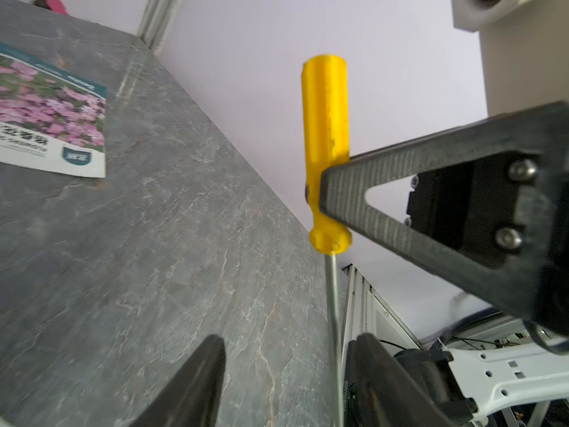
The picture puts the spot at column 398, row 115 at a depth of 46.0 cm.
Out of the spot at column 443, row 100 and the spot at column 20, row 128, closest to the camera is the spot at column 20, row 128.
The spot at column 443, row 100 and the spot at column 68, row 31 are 64.4 cm apart.
Taking depth into account, the spot at column 109, row 26 and the spot at column 174, row 360 are 62.1 cm apart.
The segment joining the spot at column 313, row 175 and the spot at column 398, row 115 has a length of 45.9 cm.
Between the spot at column 174, row 360 and the spot at column 109, row 26, the lens is nearest to the spot at column 174, row 360.
